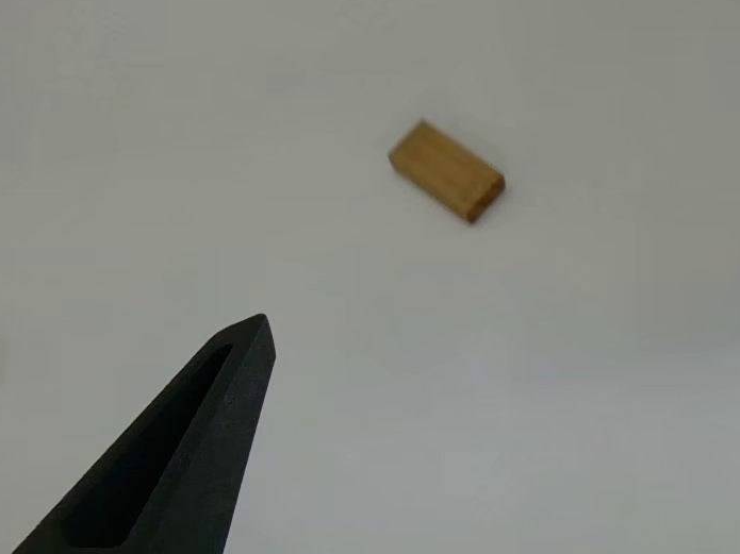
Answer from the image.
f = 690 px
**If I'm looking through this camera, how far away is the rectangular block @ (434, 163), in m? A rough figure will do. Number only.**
0.36

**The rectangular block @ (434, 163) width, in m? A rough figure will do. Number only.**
0.03

